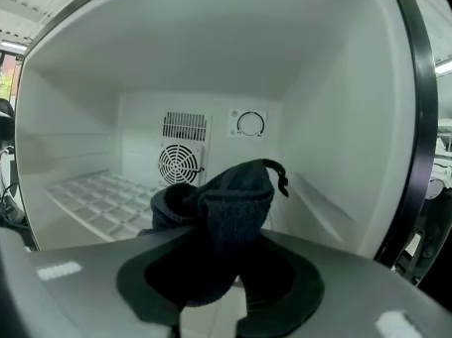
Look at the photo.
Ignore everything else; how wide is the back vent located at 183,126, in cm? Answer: 5 cm
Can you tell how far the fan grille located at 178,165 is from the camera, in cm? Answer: 27 cm
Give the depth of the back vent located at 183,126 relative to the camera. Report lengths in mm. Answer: 272 mm
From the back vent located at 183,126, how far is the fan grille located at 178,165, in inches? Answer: 3 in
